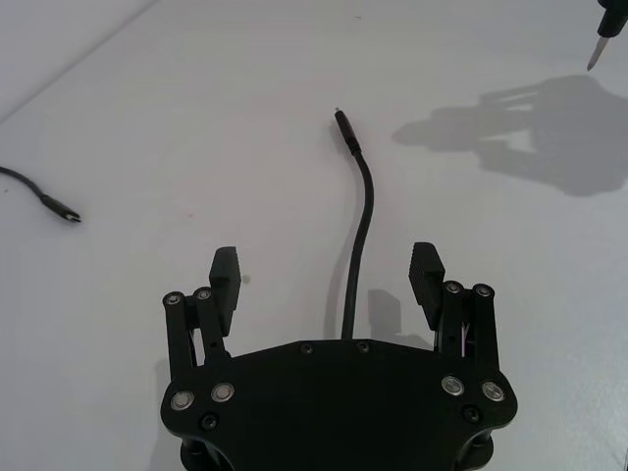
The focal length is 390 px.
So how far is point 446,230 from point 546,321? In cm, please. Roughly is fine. Roughly 8cm
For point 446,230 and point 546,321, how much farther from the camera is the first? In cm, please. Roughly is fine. Roughly 4cm
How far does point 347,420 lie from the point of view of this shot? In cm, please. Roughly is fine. Roughly 9cm
